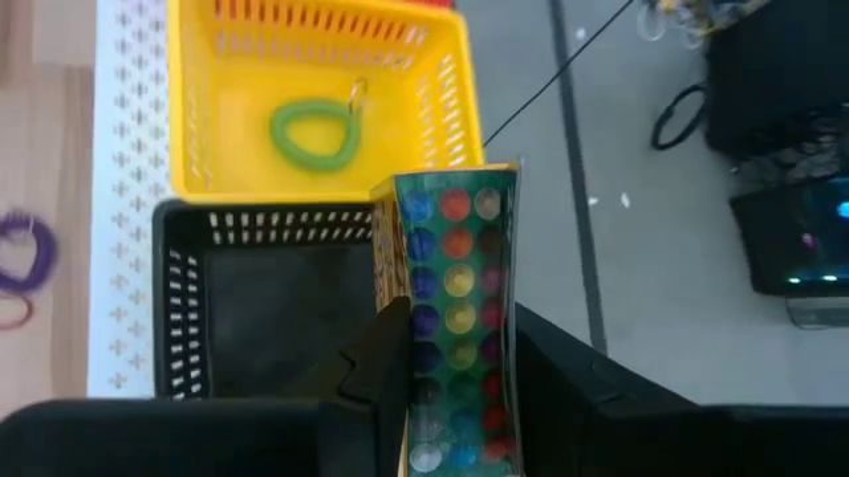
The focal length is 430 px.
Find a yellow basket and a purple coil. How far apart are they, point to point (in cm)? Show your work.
Yellow basket: pixel (263, 53), depth ≈ 24.8 cm
Purple coil: pixel (36, 227), depth ≈ 31.4 cm
Offset across the image ≈ 21.6 cm
Depth offset = 31.4 - 24.8 = 6.6 cm
Distance = sqrt(offset across the image^2 + depth offset^2) = sqrt(21.6^2 + 6.6^2) = 22.6 cm
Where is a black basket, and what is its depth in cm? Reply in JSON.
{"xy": [263, 277], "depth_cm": 24.0}
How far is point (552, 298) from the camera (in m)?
1.493
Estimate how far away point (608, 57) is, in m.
1.827
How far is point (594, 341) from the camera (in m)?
1.530
